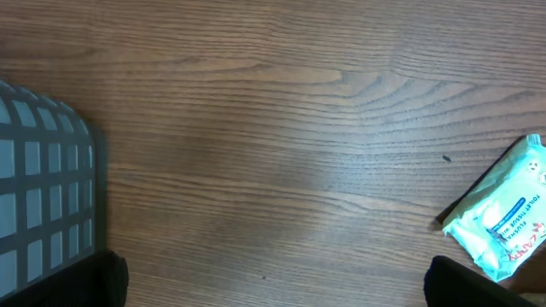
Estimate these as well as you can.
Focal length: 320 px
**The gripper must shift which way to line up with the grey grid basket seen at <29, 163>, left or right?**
left

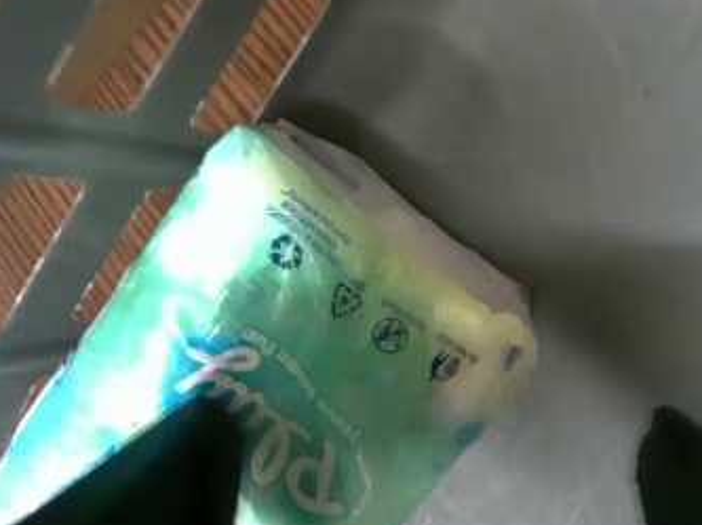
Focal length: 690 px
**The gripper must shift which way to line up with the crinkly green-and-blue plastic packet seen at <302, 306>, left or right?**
left

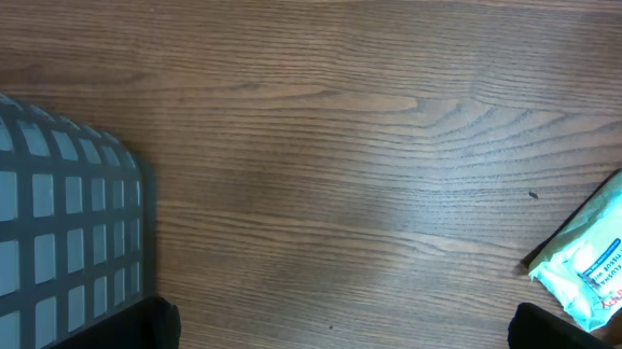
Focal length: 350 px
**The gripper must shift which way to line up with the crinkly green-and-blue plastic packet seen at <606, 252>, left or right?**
right

